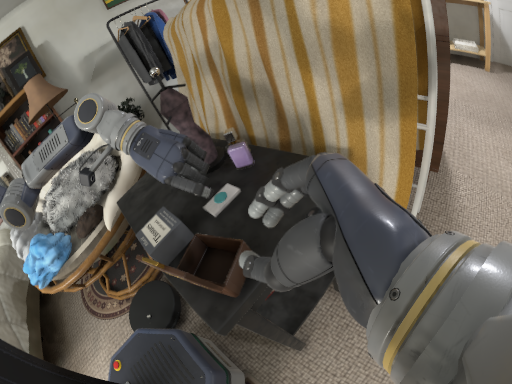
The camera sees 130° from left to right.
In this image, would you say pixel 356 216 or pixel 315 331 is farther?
pixel 315 331

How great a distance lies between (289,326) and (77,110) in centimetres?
71.9

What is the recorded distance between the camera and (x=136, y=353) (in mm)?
584

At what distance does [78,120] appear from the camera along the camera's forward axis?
0.28 m

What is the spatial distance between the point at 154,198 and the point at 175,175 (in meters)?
0.27

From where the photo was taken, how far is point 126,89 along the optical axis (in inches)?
70.21

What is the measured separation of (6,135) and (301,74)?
2282 mm

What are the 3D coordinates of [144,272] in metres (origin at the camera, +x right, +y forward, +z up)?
(-0.673, 1.194, -0.486)

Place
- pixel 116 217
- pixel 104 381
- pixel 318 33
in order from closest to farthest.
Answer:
pixel 318 33 → pixel 104 381 → pixel 116 217

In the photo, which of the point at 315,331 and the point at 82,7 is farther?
the point at 82,7

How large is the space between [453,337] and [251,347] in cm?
89.8

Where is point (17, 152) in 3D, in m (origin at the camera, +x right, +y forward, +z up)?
(-1.829, 1.019, 0.303)

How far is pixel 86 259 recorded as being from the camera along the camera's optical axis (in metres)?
0.67

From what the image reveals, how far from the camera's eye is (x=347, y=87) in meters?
0.34

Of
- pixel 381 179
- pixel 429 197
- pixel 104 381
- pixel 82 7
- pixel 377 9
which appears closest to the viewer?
pixel 377 9

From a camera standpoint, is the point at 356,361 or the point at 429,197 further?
the point at 429,197

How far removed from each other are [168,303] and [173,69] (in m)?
1.91

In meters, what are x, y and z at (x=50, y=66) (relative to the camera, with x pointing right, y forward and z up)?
(-1.795, 1.168, 1.096)

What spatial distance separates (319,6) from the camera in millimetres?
286

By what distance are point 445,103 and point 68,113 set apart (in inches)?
100.49

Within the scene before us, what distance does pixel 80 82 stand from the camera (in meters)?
1.44

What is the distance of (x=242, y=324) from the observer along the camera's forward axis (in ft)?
1.06

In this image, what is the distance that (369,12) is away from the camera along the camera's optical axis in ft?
0.78
